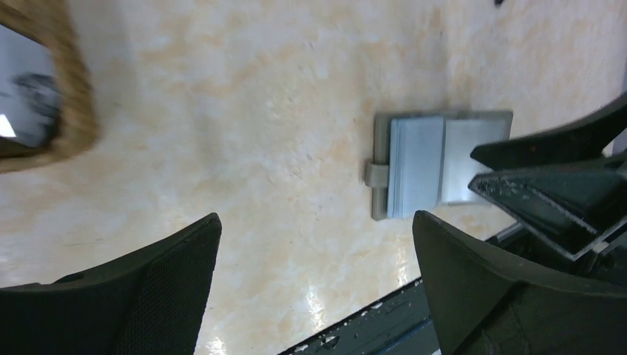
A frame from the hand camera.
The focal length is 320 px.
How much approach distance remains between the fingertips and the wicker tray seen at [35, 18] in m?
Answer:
0.095
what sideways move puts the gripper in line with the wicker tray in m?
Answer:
left 0.153
